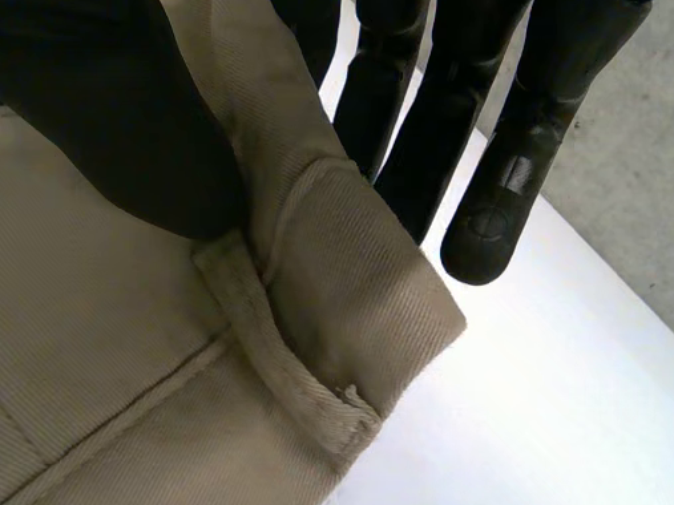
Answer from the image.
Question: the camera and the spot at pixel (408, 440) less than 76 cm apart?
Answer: yes

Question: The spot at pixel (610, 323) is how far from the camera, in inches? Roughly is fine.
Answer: Around 21 in.

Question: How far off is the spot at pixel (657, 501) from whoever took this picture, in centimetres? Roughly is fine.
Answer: That's 44 cm.

